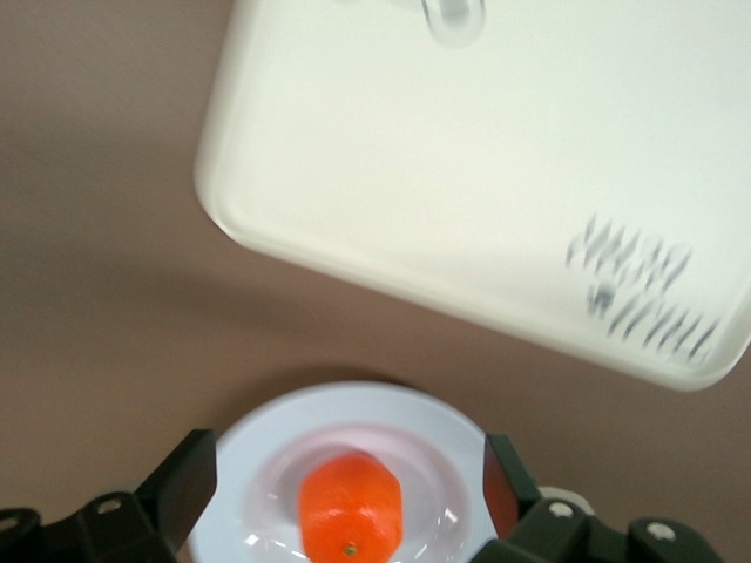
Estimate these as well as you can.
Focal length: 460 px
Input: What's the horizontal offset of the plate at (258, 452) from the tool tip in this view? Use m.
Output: left: 0.069
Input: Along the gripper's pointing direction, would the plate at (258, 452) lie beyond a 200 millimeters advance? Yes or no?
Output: no
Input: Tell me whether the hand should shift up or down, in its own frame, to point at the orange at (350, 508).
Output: down
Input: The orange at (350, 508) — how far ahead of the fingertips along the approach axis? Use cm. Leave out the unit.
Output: 10.5
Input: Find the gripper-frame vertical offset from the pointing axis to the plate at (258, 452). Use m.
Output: down: 0.058
